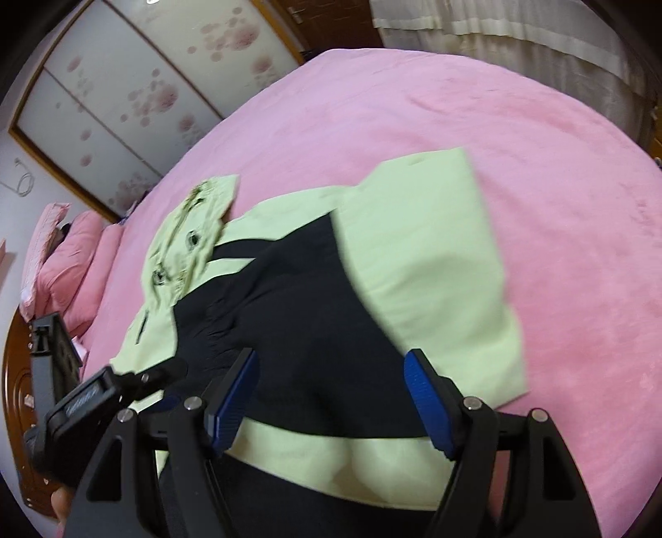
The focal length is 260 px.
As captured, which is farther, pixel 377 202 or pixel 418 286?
pixel 377 202

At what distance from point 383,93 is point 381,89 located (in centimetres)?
2.5

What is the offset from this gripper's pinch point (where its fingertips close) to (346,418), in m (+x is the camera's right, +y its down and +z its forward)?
(0.008, 0.053, 0.023)

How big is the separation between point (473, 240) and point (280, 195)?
0.813ft

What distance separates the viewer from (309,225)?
24.5 centimetres

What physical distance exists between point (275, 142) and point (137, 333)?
44.4 cm

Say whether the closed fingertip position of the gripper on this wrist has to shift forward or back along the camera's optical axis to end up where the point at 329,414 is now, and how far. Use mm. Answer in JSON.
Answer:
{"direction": "forward", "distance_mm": 30}

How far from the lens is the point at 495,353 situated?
0.124m

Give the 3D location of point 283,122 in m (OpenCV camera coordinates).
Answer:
(-0.110, -0.365, 0.484)

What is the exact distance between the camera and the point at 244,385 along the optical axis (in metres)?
0.092

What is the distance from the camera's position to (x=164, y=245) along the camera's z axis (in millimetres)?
409

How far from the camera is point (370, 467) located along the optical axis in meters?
0.129

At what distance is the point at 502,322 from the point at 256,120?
78.1cm

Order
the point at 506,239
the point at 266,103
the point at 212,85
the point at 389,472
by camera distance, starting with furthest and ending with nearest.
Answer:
the point at 212,85, the point at 266,103, the point at 506,239, the point at 389,472

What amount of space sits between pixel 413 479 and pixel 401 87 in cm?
50.2

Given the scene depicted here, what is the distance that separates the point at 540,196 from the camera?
0.148 m

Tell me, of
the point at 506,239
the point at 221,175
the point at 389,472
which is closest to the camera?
the point at 389,472

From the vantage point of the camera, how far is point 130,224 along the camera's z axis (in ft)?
3.316

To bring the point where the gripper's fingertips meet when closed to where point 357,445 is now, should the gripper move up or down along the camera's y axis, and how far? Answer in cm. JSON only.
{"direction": "down", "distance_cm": 6.9}

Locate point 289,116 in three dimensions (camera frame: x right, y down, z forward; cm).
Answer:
(-9.6, -38.2, 48.4)

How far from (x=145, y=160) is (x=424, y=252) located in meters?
2.133

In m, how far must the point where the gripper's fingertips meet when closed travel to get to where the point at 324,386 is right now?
0.054

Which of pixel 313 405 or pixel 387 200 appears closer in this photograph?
pixel 313 405

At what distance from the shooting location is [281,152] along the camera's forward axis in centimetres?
39.1

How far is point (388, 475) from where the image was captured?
0.398 ft

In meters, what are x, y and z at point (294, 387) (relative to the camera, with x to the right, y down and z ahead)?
(-0.028, 0.078, 0.179)

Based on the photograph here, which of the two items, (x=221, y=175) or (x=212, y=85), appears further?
(x=212, y=85)
